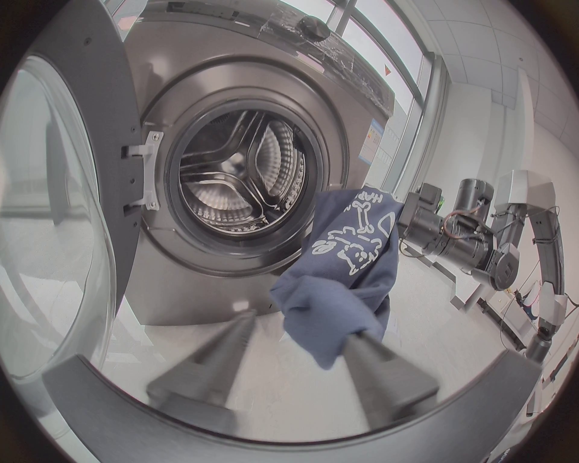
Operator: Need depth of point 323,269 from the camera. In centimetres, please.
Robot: approximately 16.5 cm
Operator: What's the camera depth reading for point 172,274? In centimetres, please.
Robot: approximately 29.2 cm
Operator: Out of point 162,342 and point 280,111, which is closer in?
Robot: point 280,111
